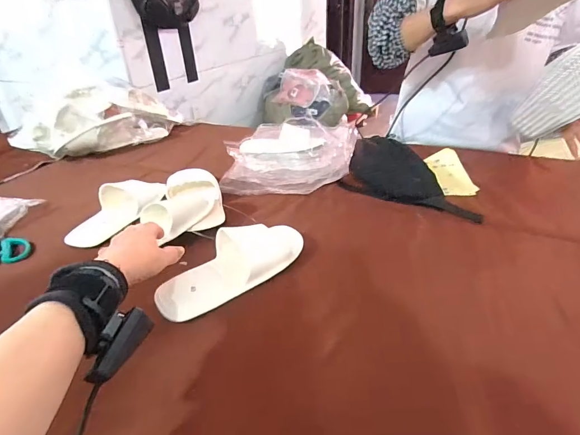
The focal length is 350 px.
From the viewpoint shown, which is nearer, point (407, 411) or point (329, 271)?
point (407, 411)

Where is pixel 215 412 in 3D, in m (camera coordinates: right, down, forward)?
(-0.074, 0.194, 0.344)

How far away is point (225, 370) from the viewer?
38.3 cm

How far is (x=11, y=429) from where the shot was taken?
0.668 ft

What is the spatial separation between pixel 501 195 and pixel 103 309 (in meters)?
0.73

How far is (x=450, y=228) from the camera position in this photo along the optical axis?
0.60 meters

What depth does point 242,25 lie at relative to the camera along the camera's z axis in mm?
2486

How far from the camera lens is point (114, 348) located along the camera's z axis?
1.042 feet

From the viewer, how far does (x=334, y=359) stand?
16.10 inches

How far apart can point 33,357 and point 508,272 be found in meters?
0.56

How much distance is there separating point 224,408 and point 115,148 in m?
0.91

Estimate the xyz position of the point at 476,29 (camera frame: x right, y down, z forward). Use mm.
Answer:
(417, -420, 774)

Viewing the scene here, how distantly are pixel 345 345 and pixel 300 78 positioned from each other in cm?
262.0

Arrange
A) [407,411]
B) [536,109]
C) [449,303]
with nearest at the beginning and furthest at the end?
[407,411] → [449,303] → [536,109]

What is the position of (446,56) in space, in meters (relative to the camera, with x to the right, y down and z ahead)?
(0.383, -0.393, 0.848)

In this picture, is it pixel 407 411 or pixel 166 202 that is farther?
pixel 166 202

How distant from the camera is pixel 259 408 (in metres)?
0.36

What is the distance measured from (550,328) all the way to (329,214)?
1.249 ft

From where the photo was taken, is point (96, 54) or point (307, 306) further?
point (96, 54)

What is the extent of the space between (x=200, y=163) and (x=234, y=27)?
6.275ft

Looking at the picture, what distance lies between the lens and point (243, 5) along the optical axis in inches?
95.98

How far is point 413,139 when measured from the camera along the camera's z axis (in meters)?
0.99

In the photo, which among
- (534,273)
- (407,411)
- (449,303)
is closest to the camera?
(407,411)
